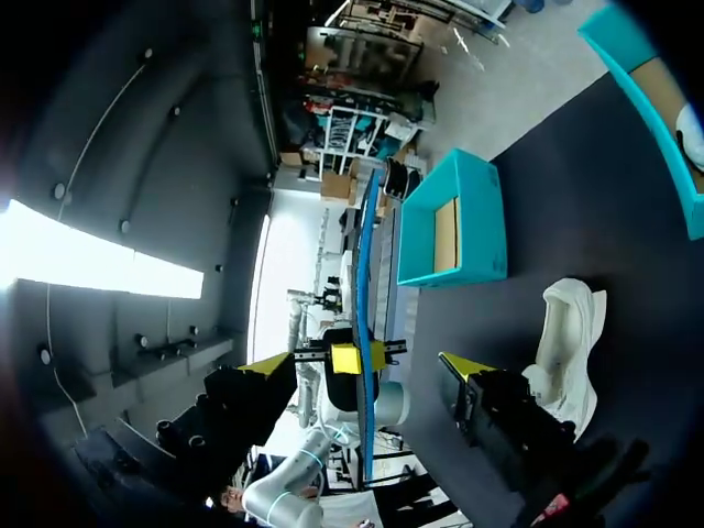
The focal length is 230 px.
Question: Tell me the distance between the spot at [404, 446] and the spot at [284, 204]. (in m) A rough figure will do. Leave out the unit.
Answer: 4.9

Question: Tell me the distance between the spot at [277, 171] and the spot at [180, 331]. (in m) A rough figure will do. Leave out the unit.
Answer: 3.9

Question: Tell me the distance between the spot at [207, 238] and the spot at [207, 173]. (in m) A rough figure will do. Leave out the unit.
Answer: 1.2

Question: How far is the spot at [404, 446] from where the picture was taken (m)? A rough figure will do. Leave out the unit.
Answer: 1.7

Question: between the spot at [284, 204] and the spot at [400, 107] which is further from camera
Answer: spot at [284, 204]

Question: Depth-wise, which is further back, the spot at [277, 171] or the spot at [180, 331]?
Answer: spot at [277, 171]

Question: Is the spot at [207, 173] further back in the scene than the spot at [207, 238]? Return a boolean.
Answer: false

